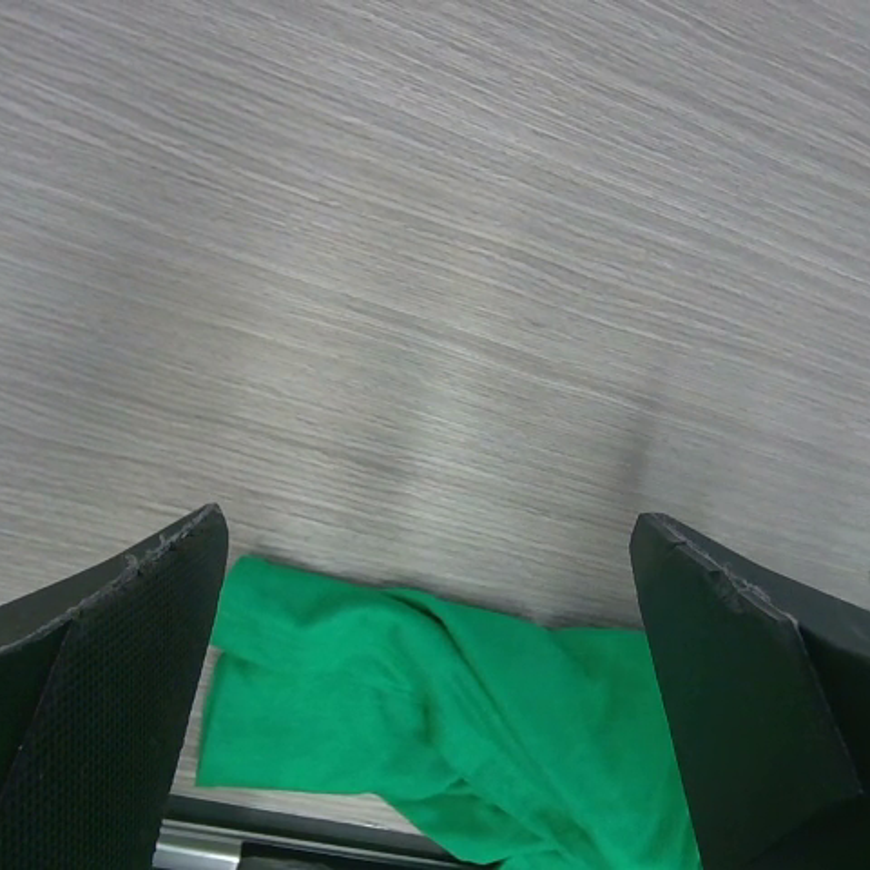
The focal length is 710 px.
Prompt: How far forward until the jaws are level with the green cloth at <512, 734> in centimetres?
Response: about 1.5 centimeters

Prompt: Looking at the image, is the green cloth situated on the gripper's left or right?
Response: right

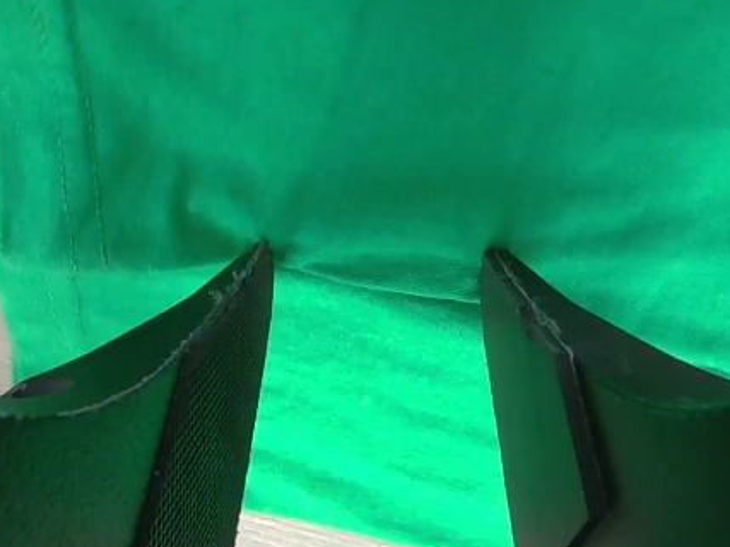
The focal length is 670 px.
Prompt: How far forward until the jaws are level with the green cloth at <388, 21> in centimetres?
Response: about 1.9 centimeters

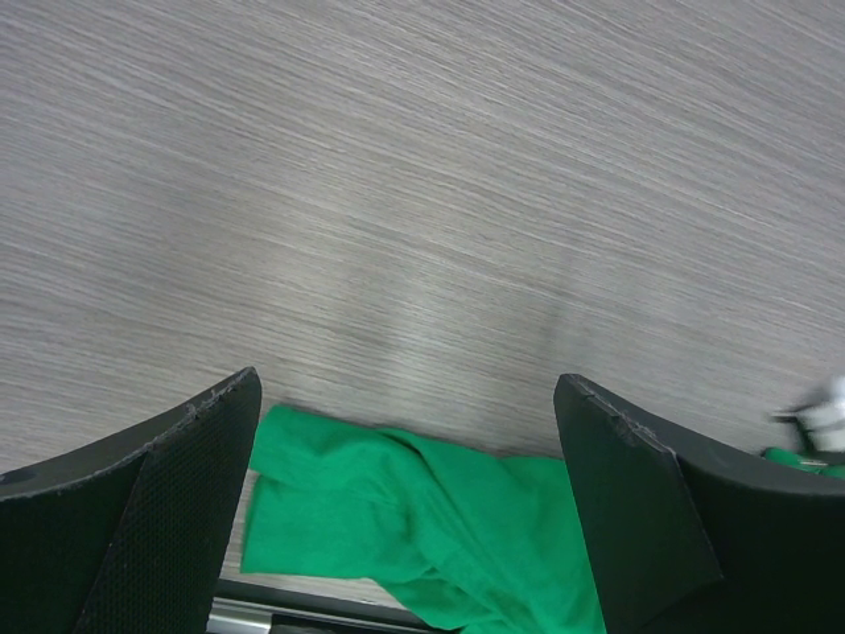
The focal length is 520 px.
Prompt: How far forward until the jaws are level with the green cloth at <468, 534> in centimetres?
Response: about 1.6 centimeters

